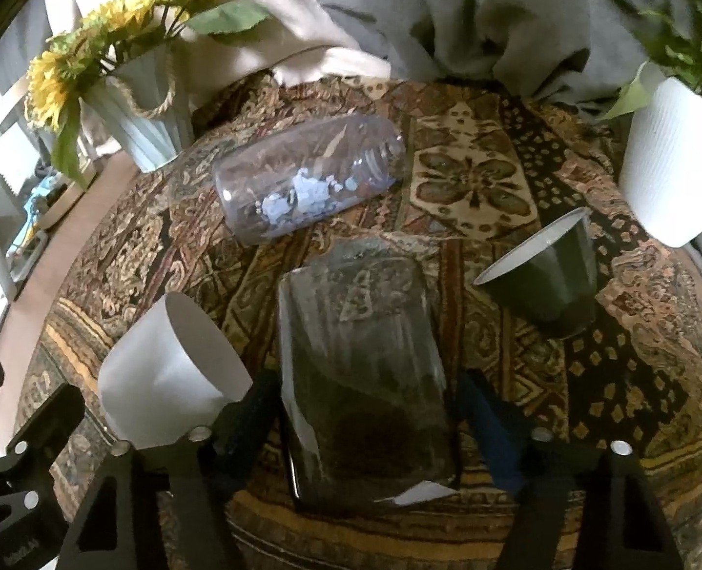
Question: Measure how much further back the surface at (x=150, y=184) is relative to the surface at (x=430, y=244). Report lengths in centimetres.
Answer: 11.5 cm

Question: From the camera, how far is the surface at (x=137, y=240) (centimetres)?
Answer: 24.4 cm

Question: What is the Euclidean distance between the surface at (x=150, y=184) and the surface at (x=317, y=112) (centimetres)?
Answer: 23.3 cm

